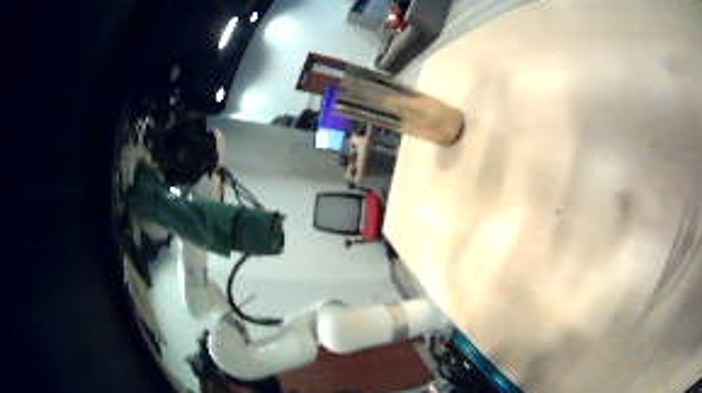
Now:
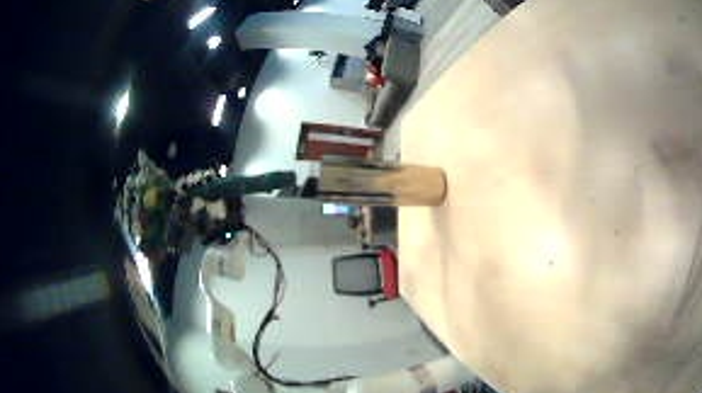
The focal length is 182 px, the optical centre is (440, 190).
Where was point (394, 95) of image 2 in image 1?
[412, 42]
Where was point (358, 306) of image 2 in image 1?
[334, 245]
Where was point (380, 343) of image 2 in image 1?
[349, 284]
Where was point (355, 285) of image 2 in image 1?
[335, 223]
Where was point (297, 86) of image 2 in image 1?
[313, 16]
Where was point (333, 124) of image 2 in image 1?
[341, 60]
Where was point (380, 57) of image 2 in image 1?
[407, 0]
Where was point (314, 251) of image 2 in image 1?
[299, 183]
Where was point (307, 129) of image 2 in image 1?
[313, 61]
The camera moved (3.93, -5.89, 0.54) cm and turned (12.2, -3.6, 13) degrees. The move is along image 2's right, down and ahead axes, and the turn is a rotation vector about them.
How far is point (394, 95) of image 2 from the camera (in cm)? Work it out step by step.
Same point in image 1: (412, 42)
Lens distortion: too large to triangulate
Depth by eye ~ 290.9 cm
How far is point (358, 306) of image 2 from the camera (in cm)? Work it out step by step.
Same point in image 1: (334, 245)
Lens distortion: too large to triangulate
Depth by eye ~ 194.3 cm
